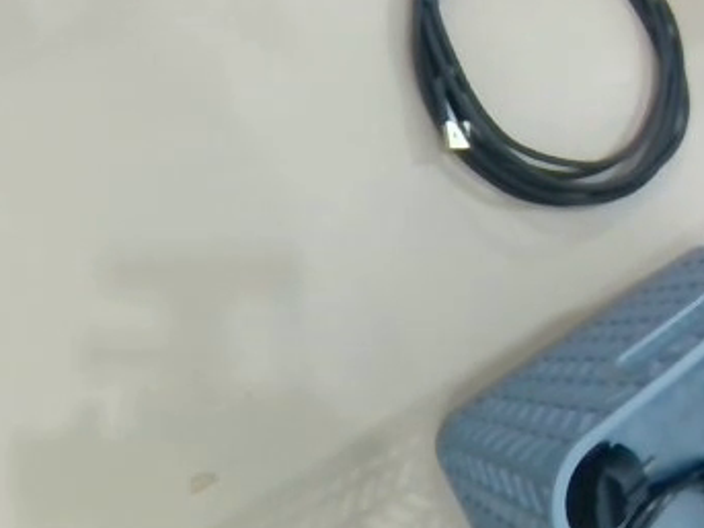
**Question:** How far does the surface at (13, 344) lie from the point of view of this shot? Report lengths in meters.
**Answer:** 0.292 meters

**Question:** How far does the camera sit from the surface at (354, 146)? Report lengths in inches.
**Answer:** 13.3 inches

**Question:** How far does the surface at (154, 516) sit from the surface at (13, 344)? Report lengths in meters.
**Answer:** 0.097 meters

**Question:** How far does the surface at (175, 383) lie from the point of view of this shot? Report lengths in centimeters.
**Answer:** 30.8 centimeters

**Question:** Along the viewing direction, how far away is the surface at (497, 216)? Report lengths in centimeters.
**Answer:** 35.2 centimeters

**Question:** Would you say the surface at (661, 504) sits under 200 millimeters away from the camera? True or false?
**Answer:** False

